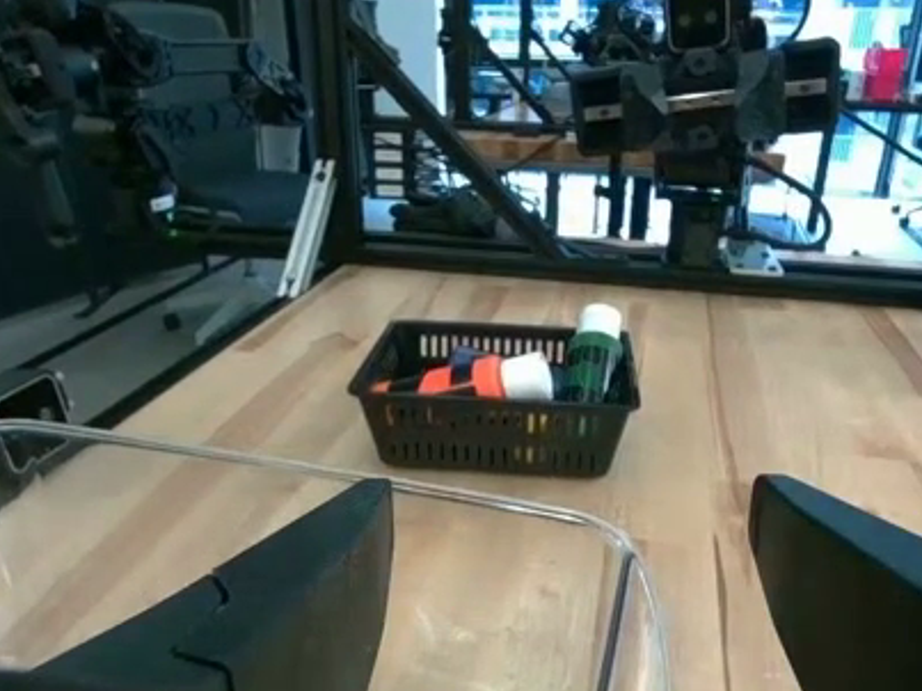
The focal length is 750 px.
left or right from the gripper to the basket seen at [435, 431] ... Left
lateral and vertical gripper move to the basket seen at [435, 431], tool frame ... Left: 5.7 cm, then down: 10.6 cm
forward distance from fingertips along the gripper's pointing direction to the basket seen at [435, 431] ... 27.9 cm
